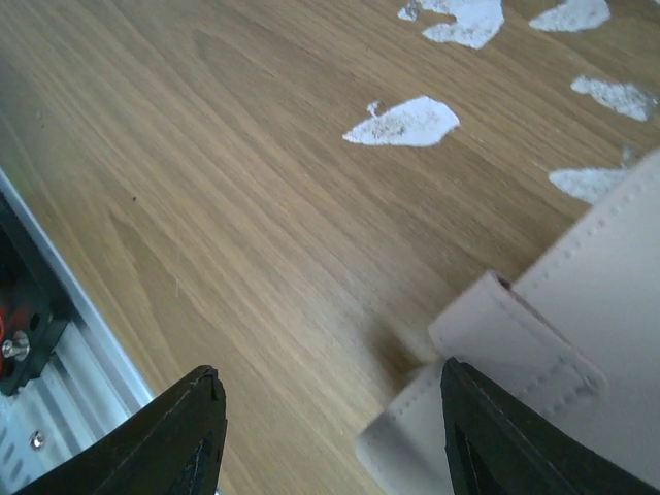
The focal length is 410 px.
1. What's the range from the camera to the point at (255, 86), in inches? Answer in a sentence.
The point at (255, 86) sits about 6.1 in away.
2. Measure the straight-line distance from the point at (459, 39) to the point at (66, 421). Measure in inches. Tell me briefly.
roughly 9.8 in
3. Find the depth of the point at (459, 39). Measure in inches. Answer in a sentence.
Its depth is about 4.8 in.
4. So how far away from us is the point at (66, 421) in this picture, in inches? Tell me briefly.
Somewhere near 8.2 in.
5. What's the camera depth reading for the point at (122, 367), in inches? Answer in a sentence.
It's about 7.4 in away.
6. quick q: the point at (201, 391) farther from cam than the point at (390, 305)? Answer yes or no.
No
7. Estimate depth: the point at (5, 208). Measure in inches. Tell me briefly.
Roughly 9.3 in from the viewpoint.
